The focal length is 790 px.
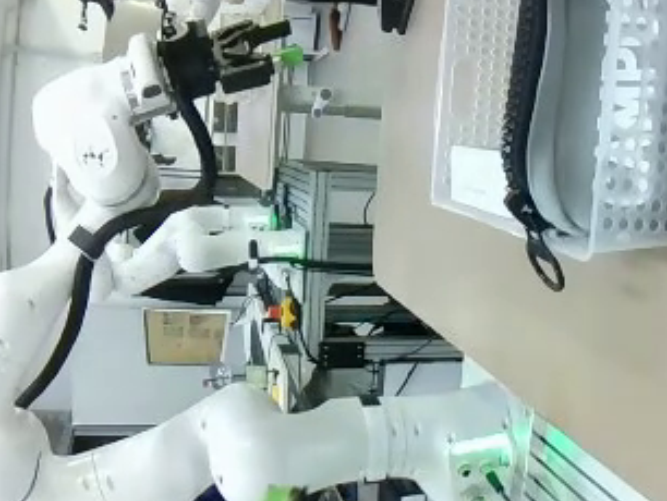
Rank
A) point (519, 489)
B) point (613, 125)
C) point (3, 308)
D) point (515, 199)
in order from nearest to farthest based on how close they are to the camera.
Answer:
point (613, 125) < point (515, 199) < point (3, 308) < point (519, 489)

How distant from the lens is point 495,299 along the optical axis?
74.2 cm

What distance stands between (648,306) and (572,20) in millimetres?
196

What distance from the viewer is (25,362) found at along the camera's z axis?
865 mm

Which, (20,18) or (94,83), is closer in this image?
(94,83)

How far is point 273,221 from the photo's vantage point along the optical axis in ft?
9.637

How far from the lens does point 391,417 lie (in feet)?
3.242

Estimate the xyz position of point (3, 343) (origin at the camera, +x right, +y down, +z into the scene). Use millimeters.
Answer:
(-381, 103, 848)

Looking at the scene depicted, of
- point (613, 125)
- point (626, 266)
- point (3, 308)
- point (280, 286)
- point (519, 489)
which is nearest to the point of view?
point (613, 125)

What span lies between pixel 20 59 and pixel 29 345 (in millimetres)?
5287

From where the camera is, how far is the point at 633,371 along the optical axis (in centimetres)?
51.0

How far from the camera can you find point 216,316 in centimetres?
331.6

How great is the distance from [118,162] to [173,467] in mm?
369

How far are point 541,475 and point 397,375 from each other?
177.6 centimetres

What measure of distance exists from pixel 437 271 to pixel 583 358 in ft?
1.106

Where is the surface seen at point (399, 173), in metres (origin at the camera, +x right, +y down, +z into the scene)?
(0.088, -0.103, 1.045)

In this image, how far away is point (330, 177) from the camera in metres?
2.589

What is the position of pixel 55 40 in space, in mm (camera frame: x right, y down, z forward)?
(-2105, -1532, 5500)

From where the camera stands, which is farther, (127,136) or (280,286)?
(280,286)

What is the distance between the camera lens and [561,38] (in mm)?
461

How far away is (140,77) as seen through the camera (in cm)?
89.4

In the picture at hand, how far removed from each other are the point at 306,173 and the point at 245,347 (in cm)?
104.0
